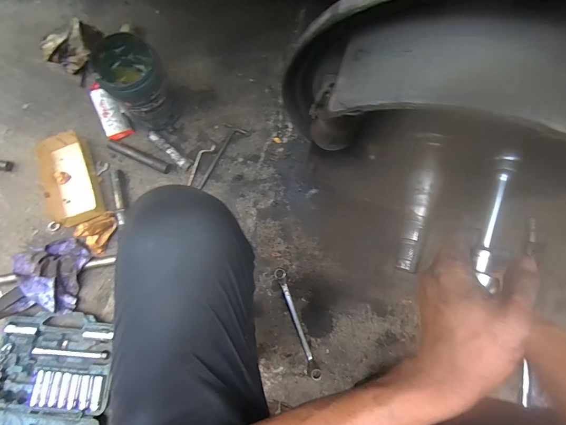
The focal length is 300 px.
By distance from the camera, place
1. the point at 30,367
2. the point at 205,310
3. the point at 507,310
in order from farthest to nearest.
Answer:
the point at 30,367, the point at 205,310, the point at 507,310

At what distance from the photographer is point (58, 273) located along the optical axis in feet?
2.10

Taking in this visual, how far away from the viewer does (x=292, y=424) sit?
249mm

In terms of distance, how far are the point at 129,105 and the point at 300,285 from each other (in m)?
0.54

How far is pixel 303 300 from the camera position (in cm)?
69.7

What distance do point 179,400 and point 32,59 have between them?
102.5 cm

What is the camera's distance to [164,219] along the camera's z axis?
257mm

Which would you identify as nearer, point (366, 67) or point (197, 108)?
point (366, 67)

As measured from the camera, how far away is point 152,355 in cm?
26.1

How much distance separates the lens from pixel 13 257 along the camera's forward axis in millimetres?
667

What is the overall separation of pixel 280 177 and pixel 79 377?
60.5cm

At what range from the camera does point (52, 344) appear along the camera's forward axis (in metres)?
0.63

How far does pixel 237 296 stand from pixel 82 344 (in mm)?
537

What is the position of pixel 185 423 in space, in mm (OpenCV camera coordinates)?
(-90, 195, 279)

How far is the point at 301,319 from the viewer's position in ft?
2.25

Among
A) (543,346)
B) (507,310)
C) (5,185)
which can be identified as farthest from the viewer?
(5,185)

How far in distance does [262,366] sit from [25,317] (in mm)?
521

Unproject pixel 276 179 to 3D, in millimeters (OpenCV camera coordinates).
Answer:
(-15, -82, 755)

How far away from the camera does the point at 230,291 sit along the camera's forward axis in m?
0.29

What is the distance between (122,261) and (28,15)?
1.06 meters

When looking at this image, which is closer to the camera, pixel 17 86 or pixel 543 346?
pixel 543 346

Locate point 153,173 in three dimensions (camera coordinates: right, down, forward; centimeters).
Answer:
(-32.1, -9.7, 74.6)
